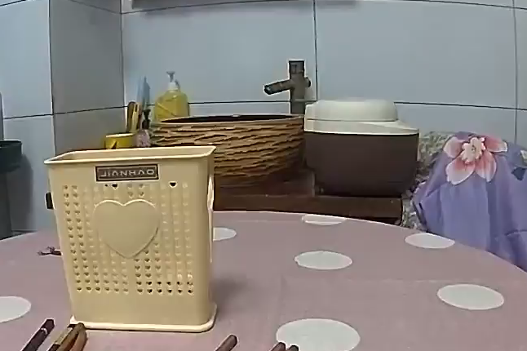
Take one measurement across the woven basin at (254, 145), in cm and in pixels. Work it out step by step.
True size: about 14.6 cm
Edges: (227, 116), (229, 185)
Size in pixels = sqrt((229 - 227)^2 + (185 - 116)^2) = 69 px
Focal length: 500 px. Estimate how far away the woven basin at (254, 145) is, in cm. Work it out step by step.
Depth = focal length * true size / size in pixels = 500 * 14.6 / 69 = 105.8 cm
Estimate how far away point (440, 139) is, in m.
1.107
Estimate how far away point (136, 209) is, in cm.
40.9
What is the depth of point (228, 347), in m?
0.399
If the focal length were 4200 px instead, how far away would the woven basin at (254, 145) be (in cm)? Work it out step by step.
Depth = focal length * true size / size in pixels = 4200 * 14.6 / 69 = 888.7 cm
